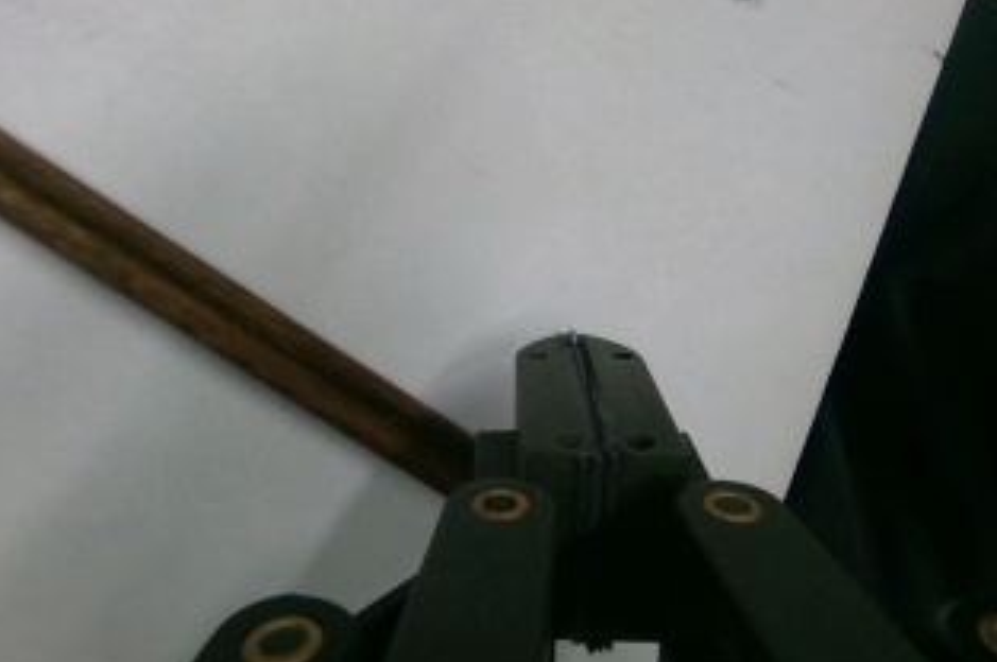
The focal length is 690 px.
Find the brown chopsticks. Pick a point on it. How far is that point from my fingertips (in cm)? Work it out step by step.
Where the fingertips would meet: pixel (571, 396), depth ≈ 11.4 cm
Brown chopsticks: pixel (160, 278), depth ≈ 11.1 cm
Ahead = object depth - fingertip depth = 11.1 - 11.4 = -0.3 cm
Right of the fingertips ≈ -6.6 cm
Down from the fingertips ≈ -1.9 cm
Distance = √(ahead² + right² + down²) = √((-0.3)² + (-6.6)² + (-1.9)²) = 6.9 cm
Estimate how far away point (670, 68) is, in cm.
14.3
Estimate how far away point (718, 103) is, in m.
0.14
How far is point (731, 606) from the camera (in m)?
0.06
